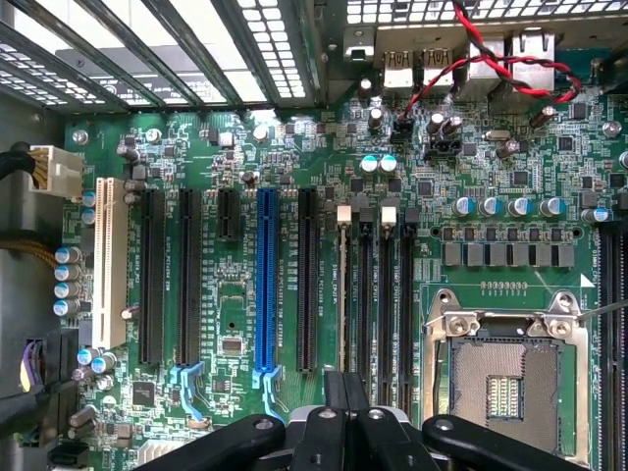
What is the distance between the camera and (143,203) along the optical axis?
0.20 m

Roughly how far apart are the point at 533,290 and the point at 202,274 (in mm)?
165

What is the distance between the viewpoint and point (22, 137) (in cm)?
19.2

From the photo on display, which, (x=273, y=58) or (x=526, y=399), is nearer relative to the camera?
(x=273, y=58)

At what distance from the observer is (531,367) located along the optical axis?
0.18 meters

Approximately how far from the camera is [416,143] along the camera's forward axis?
0.19m

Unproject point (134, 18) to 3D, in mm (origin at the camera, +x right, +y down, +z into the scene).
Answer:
(-104, -130, 223)

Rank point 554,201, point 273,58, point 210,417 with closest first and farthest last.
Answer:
1. point 273,58
2. point 554,201
3. point 210,417

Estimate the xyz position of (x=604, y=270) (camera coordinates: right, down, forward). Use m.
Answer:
(0.139, 0.014, 0.182)

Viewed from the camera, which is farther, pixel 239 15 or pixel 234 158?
pixel 234 158

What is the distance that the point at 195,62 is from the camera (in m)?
0.15

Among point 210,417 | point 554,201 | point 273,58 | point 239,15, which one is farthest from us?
point 210,417

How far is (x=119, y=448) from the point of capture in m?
0.20

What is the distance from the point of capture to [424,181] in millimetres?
192

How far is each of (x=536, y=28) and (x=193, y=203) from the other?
171 millimetres

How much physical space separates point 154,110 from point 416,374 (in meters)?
0.19

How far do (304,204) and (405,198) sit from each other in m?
0.05

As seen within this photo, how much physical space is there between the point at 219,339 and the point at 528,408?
15.5 cm

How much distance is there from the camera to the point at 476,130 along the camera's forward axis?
0.19 m

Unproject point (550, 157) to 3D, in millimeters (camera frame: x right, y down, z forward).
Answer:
(116, -40, 186)

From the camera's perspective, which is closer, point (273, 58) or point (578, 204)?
point (273, 58)

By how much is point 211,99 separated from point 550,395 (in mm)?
220

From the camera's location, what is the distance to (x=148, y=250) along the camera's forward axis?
0.20 metres
